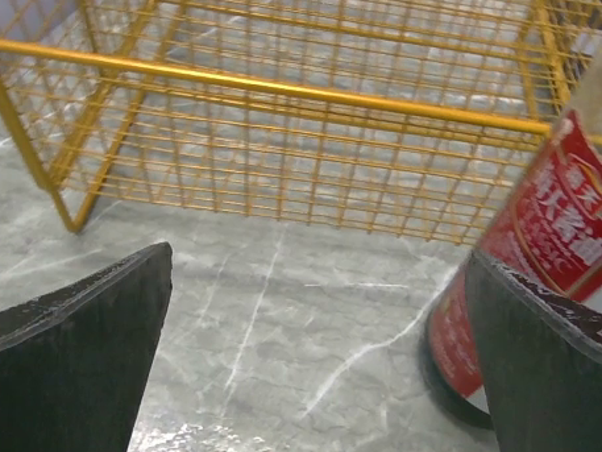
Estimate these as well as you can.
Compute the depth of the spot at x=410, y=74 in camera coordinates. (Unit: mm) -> 348 millimetres
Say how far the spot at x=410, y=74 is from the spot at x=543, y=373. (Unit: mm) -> 291 millimetres
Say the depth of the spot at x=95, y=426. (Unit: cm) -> 11.0 centimetres
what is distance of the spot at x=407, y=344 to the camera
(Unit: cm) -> 24.2 centimetres
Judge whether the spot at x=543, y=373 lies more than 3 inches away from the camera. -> Yes
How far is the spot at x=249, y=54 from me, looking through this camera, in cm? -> 34.5 centimetres
